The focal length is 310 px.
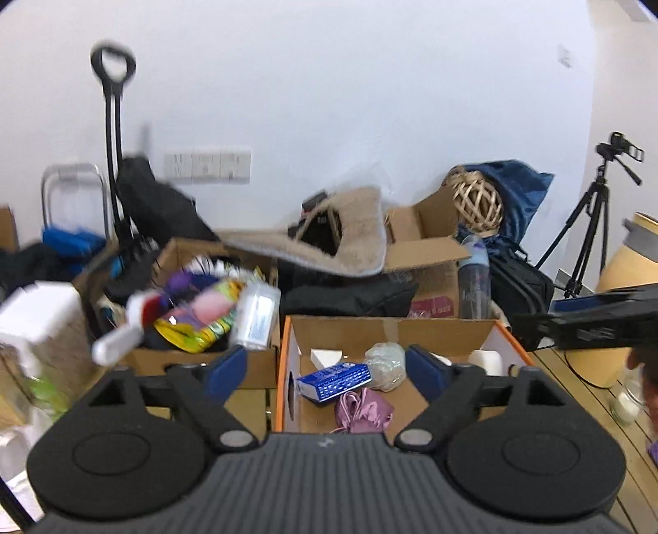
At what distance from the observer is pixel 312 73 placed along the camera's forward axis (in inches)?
28.15

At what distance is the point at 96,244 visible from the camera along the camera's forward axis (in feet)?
2.321

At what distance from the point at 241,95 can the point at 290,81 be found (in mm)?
140

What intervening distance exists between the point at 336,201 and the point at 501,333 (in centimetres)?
44.9

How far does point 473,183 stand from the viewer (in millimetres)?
782

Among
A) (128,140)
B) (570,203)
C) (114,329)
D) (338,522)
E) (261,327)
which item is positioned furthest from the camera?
(570,203)

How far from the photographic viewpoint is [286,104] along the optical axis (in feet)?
2.449

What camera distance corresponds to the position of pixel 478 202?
79.3cm

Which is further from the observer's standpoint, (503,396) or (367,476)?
(503,396)

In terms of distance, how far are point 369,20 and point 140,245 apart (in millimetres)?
853

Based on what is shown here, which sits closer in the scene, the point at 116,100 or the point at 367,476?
the point at 367,476

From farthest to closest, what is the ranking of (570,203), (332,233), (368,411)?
(570,203)
(332,233)
(368,411)

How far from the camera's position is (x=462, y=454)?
1.94 inches

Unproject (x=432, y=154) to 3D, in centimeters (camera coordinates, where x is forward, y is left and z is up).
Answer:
(86.6, -32.4, 37.2)

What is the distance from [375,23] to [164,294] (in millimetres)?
881

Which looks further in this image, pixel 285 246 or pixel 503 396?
pixel 285 246

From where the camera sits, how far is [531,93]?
0.797m

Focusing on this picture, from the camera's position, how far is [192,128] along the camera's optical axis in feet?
2.401

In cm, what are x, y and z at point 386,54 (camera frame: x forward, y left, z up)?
(71.1, -17.0, 63.5)

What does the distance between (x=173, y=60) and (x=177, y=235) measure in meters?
0.524

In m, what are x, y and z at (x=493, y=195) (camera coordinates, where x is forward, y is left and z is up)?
(0.765, -0.474, 0.226)

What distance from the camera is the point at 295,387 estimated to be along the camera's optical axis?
13.71 inches

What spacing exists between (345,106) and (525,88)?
70.0 cm
